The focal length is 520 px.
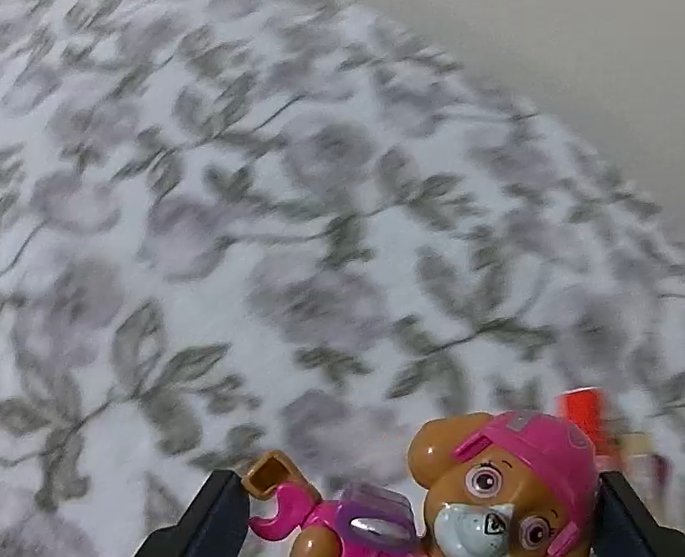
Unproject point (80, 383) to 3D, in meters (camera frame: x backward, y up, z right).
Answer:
(-0.217, -0.045, -0.125)

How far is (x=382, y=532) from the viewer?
0.278 feet

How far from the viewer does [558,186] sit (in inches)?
13.91

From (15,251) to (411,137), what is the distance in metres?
0.265

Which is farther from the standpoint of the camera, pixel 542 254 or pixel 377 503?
pixel 542 254

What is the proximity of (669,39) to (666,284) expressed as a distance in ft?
0.660

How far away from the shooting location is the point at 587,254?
32.1cm

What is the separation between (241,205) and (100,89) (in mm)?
162

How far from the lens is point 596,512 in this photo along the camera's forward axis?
8.4 cm

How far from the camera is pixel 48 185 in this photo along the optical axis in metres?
0.277

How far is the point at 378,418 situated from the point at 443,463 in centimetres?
14.4

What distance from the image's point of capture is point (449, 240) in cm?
30.1

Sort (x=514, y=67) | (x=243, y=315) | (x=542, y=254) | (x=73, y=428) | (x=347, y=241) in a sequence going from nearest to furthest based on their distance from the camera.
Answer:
(x=73, y=428) → (x=243, y=315) → (x=347, y=241) → (x=542, y=254) → (x=514, y=67)

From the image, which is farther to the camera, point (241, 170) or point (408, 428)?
point (241, 170)

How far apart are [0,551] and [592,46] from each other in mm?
513

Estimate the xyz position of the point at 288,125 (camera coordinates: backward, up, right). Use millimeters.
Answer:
(-336, 103, -38)

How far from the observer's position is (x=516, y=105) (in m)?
0.401

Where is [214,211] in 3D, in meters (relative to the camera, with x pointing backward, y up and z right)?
(-0.285, 0.038, -0.073)

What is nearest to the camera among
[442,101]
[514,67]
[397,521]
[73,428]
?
[397,521]

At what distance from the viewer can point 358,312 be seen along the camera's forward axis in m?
0.265

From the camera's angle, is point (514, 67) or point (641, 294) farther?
point (514, 67)

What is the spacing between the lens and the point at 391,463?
0.223 m

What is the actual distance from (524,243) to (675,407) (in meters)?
0.144
